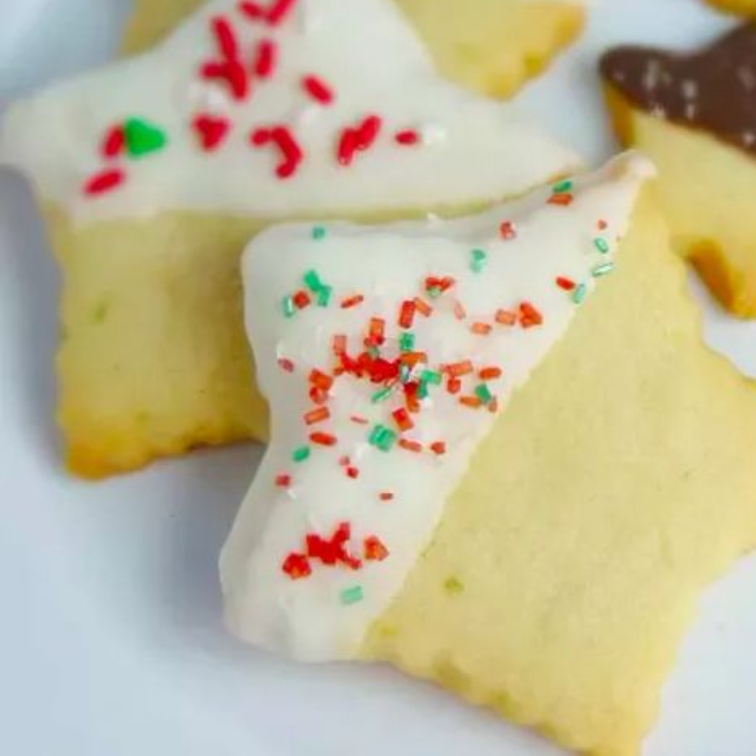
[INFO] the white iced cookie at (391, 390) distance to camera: 27.0 cm
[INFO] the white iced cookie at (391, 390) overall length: 7.6 cm
